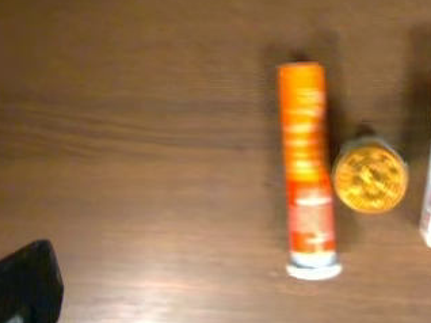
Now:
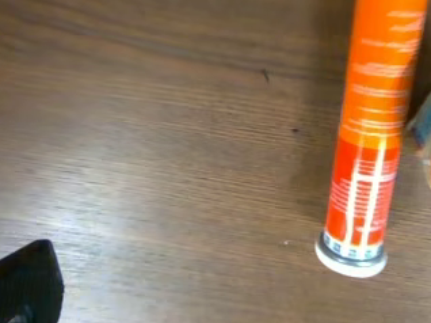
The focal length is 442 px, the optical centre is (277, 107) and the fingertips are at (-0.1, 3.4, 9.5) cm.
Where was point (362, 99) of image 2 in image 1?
[293, 149]
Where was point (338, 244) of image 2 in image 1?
[300, 257]
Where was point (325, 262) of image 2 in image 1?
[296, 274]
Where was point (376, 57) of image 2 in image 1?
[295, 121]
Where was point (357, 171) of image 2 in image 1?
[299, 199]
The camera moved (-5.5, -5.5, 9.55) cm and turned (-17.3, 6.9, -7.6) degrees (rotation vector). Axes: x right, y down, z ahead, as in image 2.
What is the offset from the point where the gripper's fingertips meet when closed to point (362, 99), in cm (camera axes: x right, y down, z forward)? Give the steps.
Same point in image 1: (293, 149)
Lens distortion: small
Corrected for the turn = (293, 149) rotated by (17.3, -6.9, 7.6) degrees = (242, 12)
Disparity in x = 242 - 362 = -120 px
Pixels from centre = 242 - 277 = -35 px
Depth = (focal length * move right - pixels from centre * move ahead) / disparity = (442 * (-5.5) - (-35) * 9.55) / (-120) = (-2431 - (-334.25)) / (-120) = -2096.75 / (-120) = 17.5 cm
Right of the camera = (x - centre x) * depth / focal length = (362 - 277) * 17.5 / 442 = 3.4 cm
Down from the camera = (y - centre y) * depth / focal length = (99 - 107) * 17.5 / 442 = -0.3 cm
From the fingertips = (right, down, depth) - fingertips = (3.4, -0.3, 17.5) - (-0.1, 3.4, 9.5) = (3.5, -3.7, 8.0) cm
Between the fingers? no
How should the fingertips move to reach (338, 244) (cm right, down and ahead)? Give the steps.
Same point in image 1: (300, 257)
Lens distortion: small
Corrected for the turn = (300, 257) rotated by (17.3, -6.9, 7.6) degrees = (236, 117)
Disparity in y = 117 - 244 = -127 px
Pixels from centre = 117 - 107 = 10 px
Depth = (focal length * move down - pixels from centre * move ahead) / disparity = (442 * (-5.5) - 10 * 9.55) / (-127) = (-2431 - 95.5) / (-127) = -2526.5 / (-127) = 19.9 cm
Right of the camera = (x - centre x) * depth / focal length = (338 - 277) * 19.9 / 442 = 2.7 cm
Down from the camera = (y - centre y) * depth / focal length = (244 - 107) * 19.9 / 442 = 6.2 cm
From the fingertips = (right, down, depth) - fingertips = (2.7, 6.2, 19.9) - (-0.1, 3.4, 9.5) = (2.8, 2.8, 10.4) cm
Between the fingers? no
